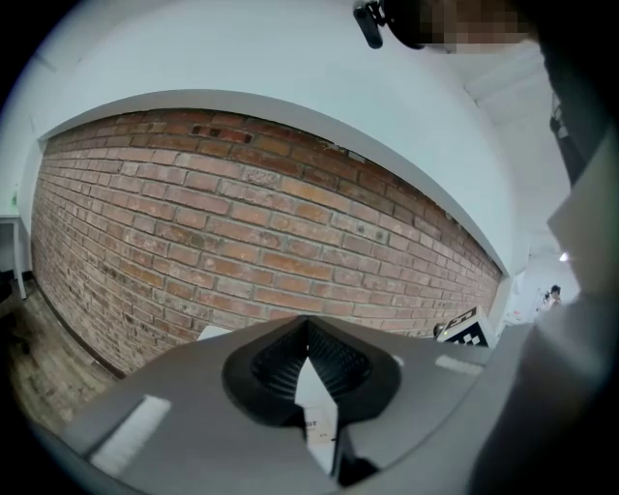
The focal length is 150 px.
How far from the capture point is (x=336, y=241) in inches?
18.59

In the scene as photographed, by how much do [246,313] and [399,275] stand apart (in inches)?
23.83

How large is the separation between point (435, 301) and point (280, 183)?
963mm

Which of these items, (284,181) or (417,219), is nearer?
(284,181)

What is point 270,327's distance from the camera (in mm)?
82

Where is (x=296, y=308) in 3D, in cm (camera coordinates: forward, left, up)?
(46.5, 4.1, -21.0)

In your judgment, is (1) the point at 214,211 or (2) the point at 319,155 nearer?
(1) the point at 214,211

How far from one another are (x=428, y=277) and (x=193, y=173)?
1.055 m

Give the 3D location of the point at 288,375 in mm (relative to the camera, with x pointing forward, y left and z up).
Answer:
(77, 13, -85)

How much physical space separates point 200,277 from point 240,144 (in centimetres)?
43.6

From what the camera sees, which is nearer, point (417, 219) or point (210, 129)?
point (210, 129)

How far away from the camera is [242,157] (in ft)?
1.261

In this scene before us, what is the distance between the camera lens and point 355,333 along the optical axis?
7.2cm

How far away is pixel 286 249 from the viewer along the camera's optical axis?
0.441 meters

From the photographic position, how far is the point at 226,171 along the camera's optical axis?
1.247ft

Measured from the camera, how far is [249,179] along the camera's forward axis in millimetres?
397

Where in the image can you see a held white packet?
(315,411)

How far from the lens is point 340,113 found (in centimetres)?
29.1
